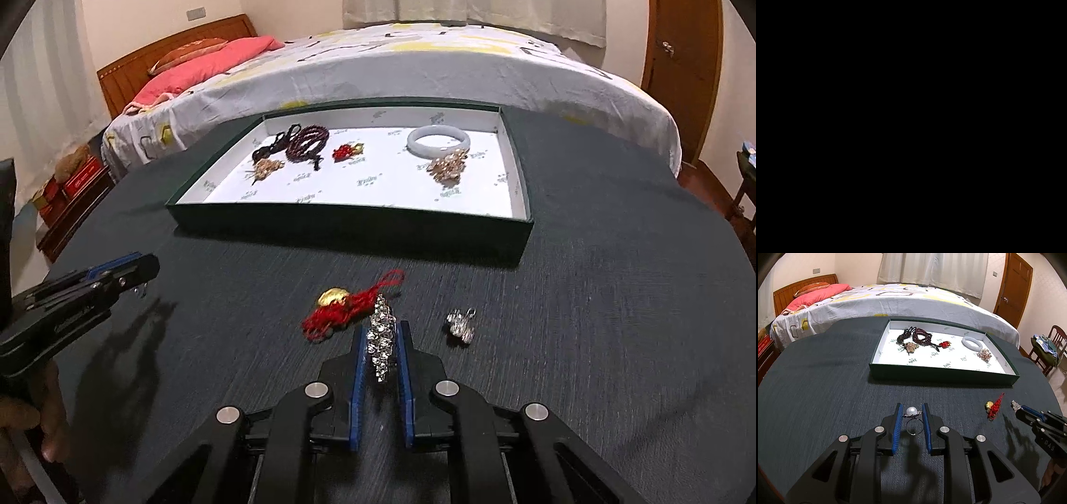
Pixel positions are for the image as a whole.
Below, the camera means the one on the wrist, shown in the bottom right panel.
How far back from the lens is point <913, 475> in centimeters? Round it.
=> 10
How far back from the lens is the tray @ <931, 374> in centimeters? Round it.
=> 19
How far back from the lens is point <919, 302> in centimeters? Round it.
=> 46
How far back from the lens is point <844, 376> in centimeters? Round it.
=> 20
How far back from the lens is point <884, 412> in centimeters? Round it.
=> 16
